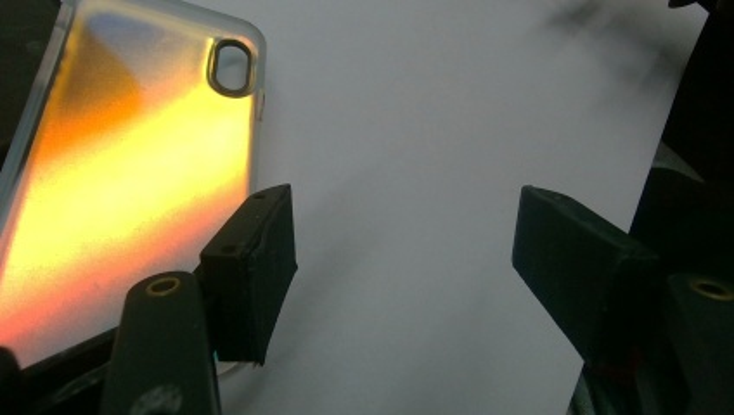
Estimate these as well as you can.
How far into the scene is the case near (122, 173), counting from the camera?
13.8 centimeters
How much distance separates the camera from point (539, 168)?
22.1 centimeters
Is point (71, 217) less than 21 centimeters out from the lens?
yes
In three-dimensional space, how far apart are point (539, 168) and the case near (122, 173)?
20.9 centimeters
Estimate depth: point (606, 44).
31.7 centimeters
